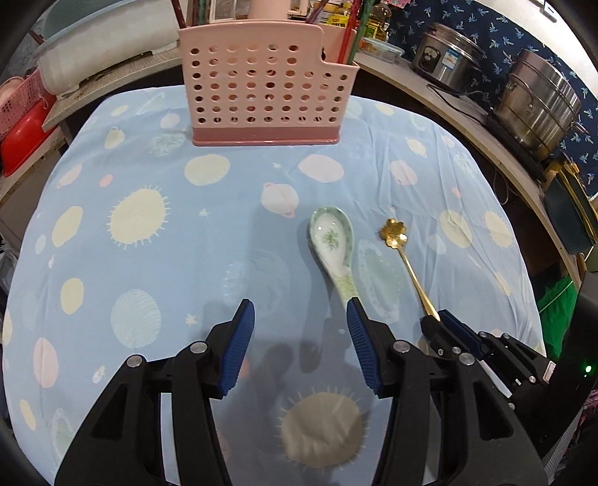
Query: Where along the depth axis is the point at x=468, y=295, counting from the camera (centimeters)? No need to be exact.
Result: About 18 cm
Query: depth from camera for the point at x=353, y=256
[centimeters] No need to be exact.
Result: About 19 cm
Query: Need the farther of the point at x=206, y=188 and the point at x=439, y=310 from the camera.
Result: The point at x=206, y=188
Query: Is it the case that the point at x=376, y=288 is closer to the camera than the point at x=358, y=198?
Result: Yes
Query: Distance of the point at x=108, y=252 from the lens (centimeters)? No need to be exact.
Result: About 15 cm
